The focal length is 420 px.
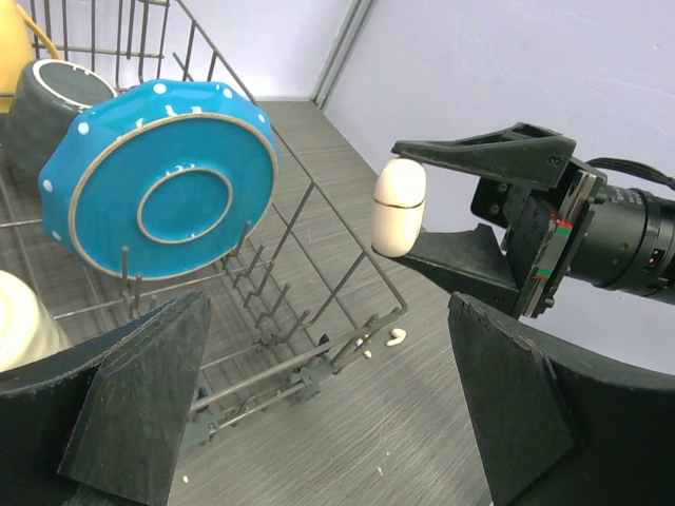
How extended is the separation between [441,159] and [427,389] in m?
0.376

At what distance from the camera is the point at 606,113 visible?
54.8 cm

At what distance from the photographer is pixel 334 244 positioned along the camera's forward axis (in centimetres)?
59.9

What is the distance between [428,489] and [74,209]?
40.9cm

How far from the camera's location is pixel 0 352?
0.224 meters

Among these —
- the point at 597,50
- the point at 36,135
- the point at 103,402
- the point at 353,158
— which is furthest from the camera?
the point at 353,158

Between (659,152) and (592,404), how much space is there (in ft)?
1.966

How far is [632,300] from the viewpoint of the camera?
0.577 meters

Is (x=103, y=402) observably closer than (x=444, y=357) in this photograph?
Yes

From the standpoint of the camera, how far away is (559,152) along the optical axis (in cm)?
18.3

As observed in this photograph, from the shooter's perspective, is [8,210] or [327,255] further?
[327,255]

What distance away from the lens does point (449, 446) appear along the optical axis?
46.4 cm

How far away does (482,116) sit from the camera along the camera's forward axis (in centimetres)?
66.6

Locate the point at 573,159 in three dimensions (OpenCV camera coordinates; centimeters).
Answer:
(11.8, -4.8, 20.7)

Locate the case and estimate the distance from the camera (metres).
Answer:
(400, 207), 0.184 metres

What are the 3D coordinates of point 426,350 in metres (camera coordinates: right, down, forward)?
(0.116, 0.125, 0.543)

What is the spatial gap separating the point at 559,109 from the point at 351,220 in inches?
13.39

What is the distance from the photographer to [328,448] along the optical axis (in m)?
0.402
